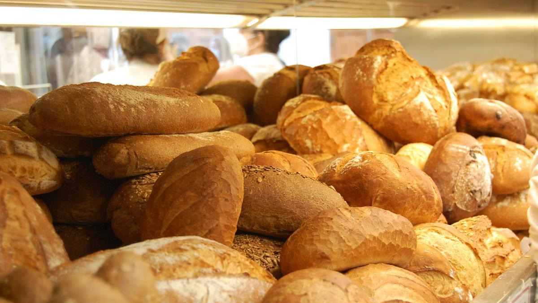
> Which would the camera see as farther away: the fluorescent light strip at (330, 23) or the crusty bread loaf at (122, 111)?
The fluorescent light strip is the farther one.
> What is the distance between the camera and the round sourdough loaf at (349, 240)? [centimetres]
Approximately 112.3 centimetres.
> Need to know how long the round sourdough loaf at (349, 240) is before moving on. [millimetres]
208 millimetres end to end.
